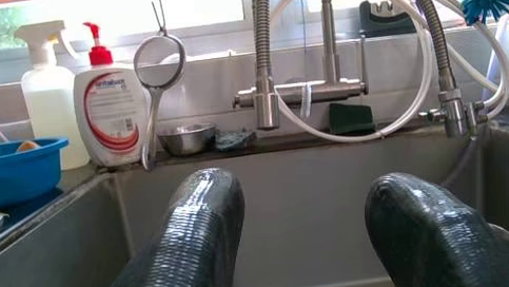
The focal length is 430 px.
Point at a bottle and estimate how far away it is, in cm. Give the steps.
Location: (47, 85)
Edges: (25, 100), (73, 93)
Size in pixels = sqrt((73 - 25)^2 + (100 - 93)^2) = 49 px
Actual size: about 6.7 cm
Distance = focal length * actual size / size in pixels = 430 * 6.7 / 49 = 58.8 cm
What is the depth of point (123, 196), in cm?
57.6
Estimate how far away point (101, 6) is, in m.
0.62
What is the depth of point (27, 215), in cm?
39.2
